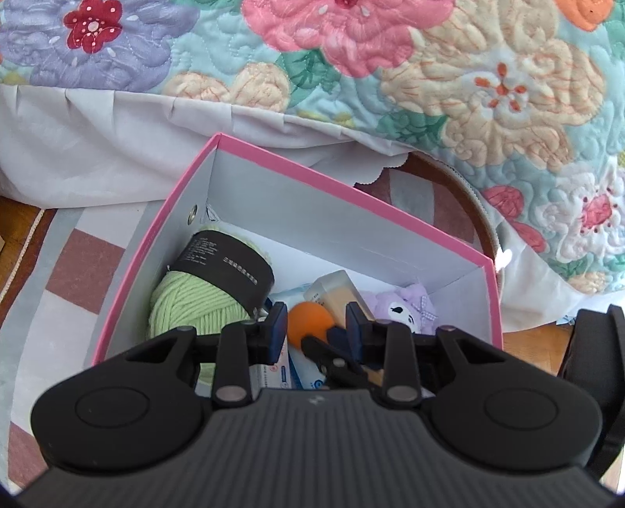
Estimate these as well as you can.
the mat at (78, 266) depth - 20.1 cm
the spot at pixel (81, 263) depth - 20.4 cm
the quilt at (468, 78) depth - 15.8 cm
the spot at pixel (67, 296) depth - 18.4 cm
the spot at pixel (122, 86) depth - 16.3 cm
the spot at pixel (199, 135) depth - 22.9 cm
